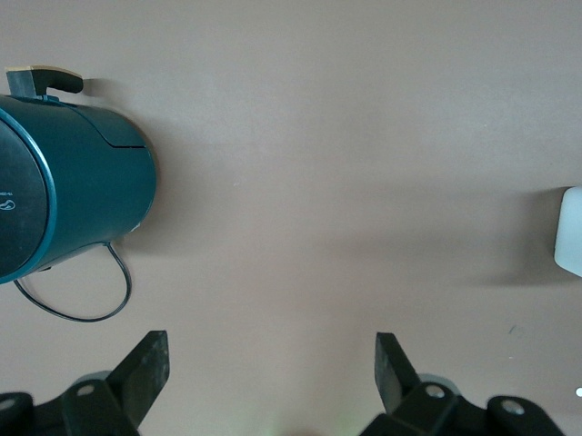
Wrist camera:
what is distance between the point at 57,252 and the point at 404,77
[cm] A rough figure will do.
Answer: 55 centimeters
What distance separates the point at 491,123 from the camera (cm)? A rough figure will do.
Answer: 58 centimeters
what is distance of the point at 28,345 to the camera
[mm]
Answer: 680 millimeters
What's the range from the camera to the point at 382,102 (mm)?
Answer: 575 millimeters
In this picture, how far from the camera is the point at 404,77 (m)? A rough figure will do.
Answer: 0.57 meters
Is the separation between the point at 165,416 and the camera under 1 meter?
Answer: yes
